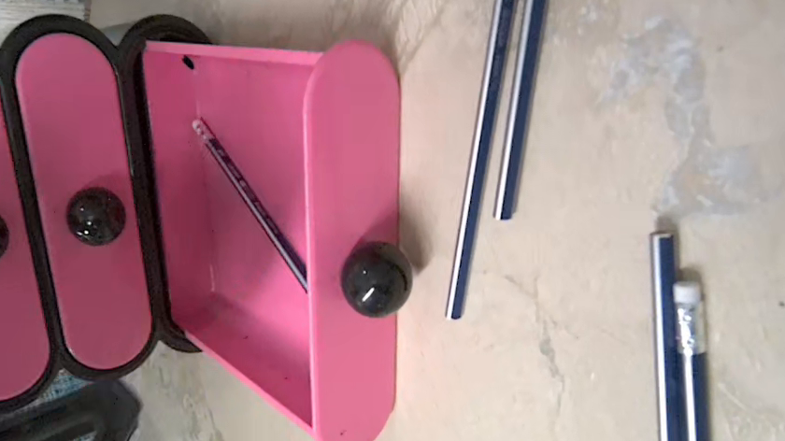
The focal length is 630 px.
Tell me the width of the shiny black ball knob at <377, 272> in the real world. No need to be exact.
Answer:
3 centimetres.
